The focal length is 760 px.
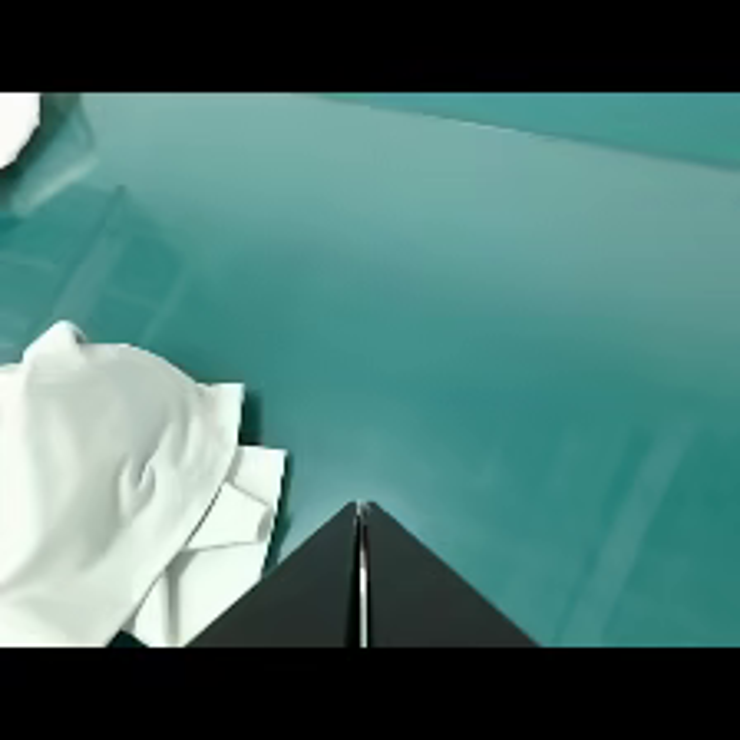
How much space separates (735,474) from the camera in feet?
1.470

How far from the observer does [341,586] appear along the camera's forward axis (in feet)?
0.406

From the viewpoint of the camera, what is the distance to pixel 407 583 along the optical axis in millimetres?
126

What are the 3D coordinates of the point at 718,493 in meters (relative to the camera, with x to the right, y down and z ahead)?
(0.234, 0.049, 0.447)

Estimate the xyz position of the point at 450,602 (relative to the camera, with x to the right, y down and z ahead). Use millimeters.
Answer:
(20, 30, 119)

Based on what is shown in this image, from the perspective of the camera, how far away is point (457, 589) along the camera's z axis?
0.407ft

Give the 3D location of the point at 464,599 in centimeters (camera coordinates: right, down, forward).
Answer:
(2.3, 3.0, 12.0)

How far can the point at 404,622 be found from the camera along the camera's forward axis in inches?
4.61

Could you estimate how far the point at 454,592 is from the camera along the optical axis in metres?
0.123

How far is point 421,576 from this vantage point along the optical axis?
12.9 cm

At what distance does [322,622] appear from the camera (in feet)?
0.364

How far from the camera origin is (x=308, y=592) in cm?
12.1
